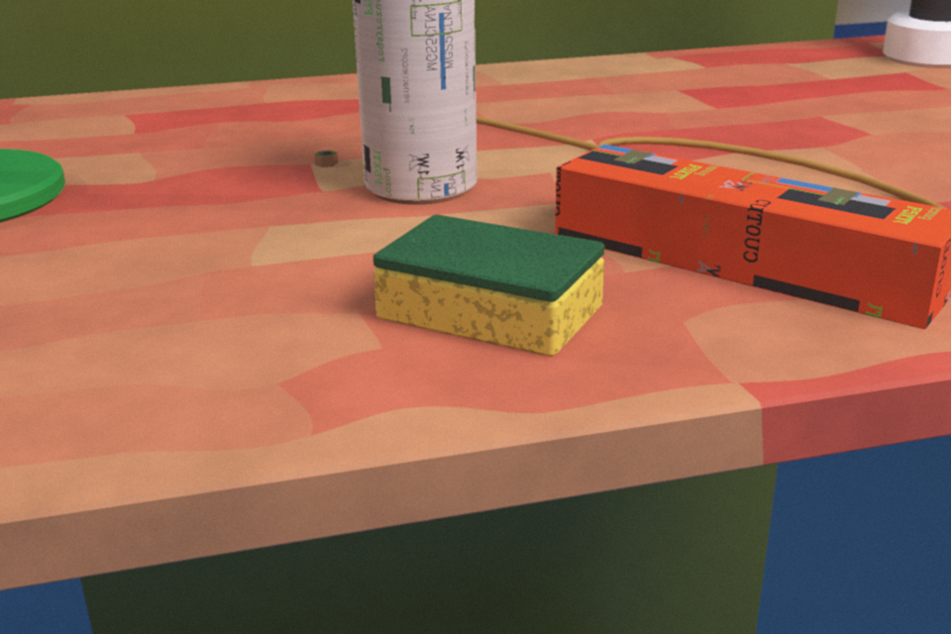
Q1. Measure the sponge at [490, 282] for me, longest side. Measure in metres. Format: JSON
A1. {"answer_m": 0.101}

